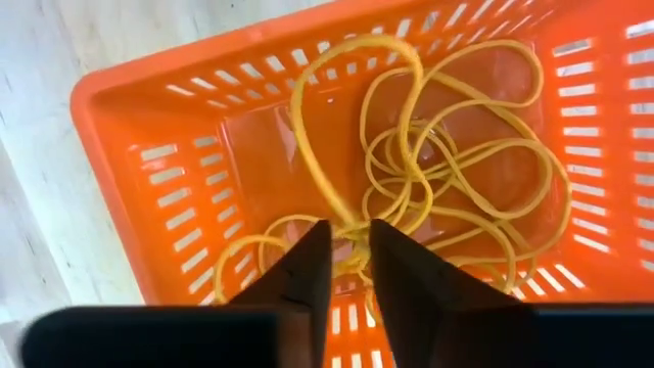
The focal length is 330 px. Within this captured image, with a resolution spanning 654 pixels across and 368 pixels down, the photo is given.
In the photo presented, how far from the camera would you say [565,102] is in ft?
0.383

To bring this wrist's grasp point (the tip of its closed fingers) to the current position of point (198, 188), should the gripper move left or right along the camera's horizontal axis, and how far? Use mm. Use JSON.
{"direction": "left", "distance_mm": 54}

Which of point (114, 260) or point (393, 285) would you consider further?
point (114, 260)

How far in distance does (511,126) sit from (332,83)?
0.069 m

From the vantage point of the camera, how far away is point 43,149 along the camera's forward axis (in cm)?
14.4

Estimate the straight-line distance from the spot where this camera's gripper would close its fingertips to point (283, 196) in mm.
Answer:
41

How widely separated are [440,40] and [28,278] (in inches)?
8.17

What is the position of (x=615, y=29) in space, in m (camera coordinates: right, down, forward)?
(0.082, -0.043, 0.093)

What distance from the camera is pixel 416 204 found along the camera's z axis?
0.127 meters

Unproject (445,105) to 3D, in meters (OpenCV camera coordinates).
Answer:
(0.045, -0.029, 0.124)

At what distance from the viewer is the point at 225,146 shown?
13.2cm

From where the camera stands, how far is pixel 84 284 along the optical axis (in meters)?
0.157

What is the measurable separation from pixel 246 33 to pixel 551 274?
0.451 feet

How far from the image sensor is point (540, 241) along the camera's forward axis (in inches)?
5.17

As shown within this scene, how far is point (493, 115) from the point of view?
0.406 feet

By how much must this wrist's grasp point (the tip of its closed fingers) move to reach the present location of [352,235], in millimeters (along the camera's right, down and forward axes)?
(0, 2, 22)

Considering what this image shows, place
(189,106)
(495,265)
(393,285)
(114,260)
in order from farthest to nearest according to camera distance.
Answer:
(114,260) > (495,265) > (189,106) > (393,285)

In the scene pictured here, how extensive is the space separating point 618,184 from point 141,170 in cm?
14.6

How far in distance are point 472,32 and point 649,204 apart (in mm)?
74

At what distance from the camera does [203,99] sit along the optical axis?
0.104m

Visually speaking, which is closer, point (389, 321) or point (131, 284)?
point (389, 321)

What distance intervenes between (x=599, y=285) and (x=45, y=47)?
0.229 meters

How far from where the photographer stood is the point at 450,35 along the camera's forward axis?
0.330ft

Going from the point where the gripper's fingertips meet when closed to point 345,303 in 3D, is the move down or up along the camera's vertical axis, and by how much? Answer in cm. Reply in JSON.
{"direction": "down", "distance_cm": 3.3}

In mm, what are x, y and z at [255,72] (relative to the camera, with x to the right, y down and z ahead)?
(-19, -31, 93)

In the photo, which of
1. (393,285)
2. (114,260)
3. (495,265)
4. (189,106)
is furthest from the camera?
(114,260)

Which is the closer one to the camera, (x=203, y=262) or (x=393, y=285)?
(x=393, y=285)
